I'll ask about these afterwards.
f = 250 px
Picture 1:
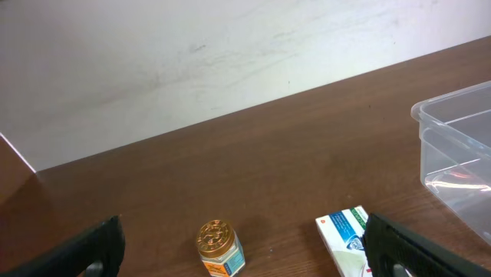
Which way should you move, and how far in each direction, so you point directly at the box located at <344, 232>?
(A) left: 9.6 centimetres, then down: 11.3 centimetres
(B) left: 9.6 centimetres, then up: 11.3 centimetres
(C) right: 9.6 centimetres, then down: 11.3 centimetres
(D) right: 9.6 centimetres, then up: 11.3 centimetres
(C)
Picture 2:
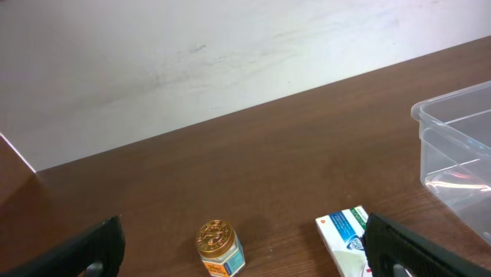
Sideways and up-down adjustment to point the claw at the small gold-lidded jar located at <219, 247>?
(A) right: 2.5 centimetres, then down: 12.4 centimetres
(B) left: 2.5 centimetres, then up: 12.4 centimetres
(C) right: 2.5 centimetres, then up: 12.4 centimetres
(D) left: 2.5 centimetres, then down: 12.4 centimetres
(D)
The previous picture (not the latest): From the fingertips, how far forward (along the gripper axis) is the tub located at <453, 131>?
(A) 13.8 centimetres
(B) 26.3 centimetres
(A)
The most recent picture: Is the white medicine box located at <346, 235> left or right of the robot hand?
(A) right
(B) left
(A)
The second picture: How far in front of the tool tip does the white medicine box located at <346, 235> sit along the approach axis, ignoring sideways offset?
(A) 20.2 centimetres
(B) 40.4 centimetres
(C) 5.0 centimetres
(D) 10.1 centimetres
(D)
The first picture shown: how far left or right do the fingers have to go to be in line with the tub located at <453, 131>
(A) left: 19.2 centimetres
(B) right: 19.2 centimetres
(B)
